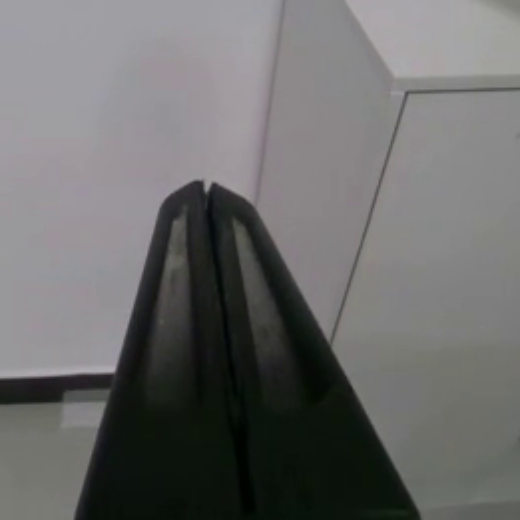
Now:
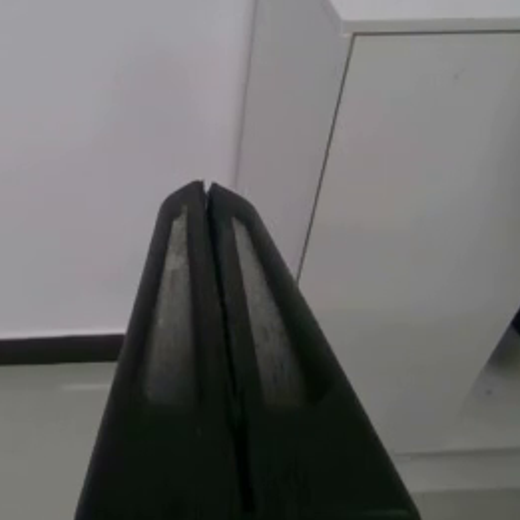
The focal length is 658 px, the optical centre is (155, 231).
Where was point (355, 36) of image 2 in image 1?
[408, 94]
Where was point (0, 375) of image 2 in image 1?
[4, 416]
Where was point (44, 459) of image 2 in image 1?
[50, 508]
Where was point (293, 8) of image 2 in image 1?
[327, 50]
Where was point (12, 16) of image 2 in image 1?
[15, 50]
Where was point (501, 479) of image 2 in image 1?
out of view
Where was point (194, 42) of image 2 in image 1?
[211, 76]
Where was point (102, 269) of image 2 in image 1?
[111, 309]
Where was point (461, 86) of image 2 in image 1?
out of view
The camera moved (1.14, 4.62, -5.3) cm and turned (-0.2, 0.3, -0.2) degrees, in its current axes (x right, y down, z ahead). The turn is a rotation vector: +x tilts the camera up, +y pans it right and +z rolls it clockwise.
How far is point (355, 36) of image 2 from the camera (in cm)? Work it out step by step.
In image 1: (408, 94)
Lens distortion: small
Without the rotation = (408, 94) rotated by (0.2, -0.3, 0.2) degrees = (405, 93)
Parallax in y = 93 − 36 = 57 px
Pixels from centre = 93 − 231 = -138 px
Depth = (focal length × move down − pixels from centre × move ahead) / parallax = (658 × 4.62 − (-138) × (-5.3)) / 57 = (3039.96 − 731.4) / 57 = 2308.56 / 57 = 40.5 cm
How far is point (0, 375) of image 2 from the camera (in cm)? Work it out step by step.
In image 1: (4, 416)
Lens distortion: small
Without the rotation = (4, 416) rotated by (0.2, -0.3, 0.2) degrees = (0, 413)
Parallax in y = 413 − 375 = 38 px
Pixels from centre = 413 − 231 = 182 px
Depth = (focal length × move down − pixels from centre × move ahead) / parallax = (658 × 4.62 − 182 × (-5.3)) / 38 = (3039.96 − (-964.6)) / 38 = 4004.56 / 38 = 105.4 cm
